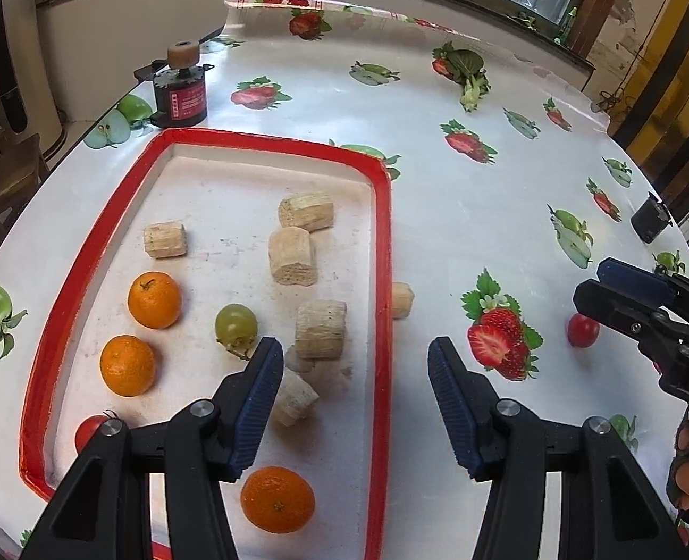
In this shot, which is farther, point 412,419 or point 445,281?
point 445,281

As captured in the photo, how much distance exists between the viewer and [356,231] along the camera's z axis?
0.25 meters

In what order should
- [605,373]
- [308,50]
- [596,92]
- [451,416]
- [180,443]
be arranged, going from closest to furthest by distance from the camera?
[180,443] → [451,416] → [605,373] → [308,50] → [596,92]

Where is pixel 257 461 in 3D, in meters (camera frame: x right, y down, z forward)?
(-0.048, 0.101, 0.157)

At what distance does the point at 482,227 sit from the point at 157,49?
5.284 feet

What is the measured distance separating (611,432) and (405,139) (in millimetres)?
348

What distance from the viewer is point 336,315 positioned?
0.592ft

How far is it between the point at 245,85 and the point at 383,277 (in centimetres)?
32.6

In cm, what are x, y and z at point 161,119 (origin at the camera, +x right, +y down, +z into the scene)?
(-19.1, -16.2, 27.0)

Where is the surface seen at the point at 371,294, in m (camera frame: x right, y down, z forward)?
(0.018, 0.010, 0.224)

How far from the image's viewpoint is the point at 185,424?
7.1cm

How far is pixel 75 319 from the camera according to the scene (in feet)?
0.54

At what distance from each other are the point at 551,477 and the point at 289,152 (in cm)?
33.7

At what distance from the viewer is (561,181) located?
38.2 centimetres

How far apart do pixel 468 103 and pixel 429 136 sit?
14.0 cm

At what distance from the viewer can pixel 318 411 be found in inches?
7.05

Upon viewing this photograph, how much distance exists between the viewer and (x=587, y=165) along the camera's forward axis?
1.461 feet

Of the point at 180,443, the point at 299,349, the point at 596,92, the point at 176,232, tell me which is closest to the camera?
the point at 180,443

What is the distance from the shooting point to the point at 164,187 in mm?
242

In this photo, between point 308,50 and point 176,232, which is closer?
point 176,232

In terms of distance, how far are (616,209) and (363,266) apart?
0.47 m

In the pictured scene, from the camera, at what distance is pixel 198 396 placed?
0.17 m

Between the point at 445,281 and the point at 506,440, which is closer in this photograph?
the point at 506,440
